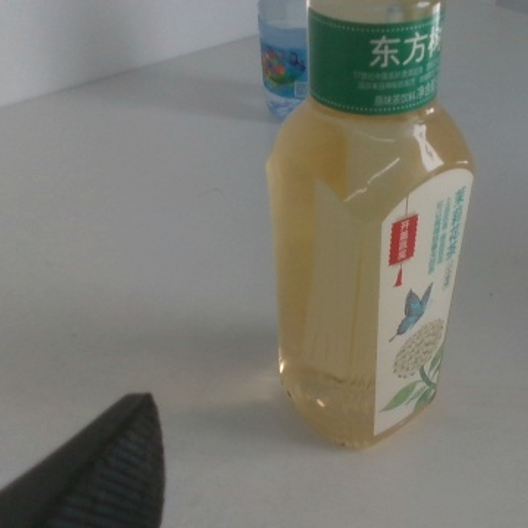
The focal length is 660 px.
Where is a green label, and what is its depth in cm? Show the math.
Location: (371, 59)
Endpoints: (310, 61), (438, 64)
Apparent size = √((438 - 310)² + (64 - 61)²) = 128 px
True size ≈ 3.7 cm
Distance = focal length × true size / apparent size = 660 × 3.7 / 128 = 19.1 cm
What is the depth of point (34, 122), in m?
0.523
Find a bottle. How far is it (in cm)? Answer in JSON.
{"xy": [368, 163], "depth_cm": 19.9}
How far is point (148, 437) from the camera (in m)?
0.110
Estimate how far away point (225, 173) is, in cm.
46.6
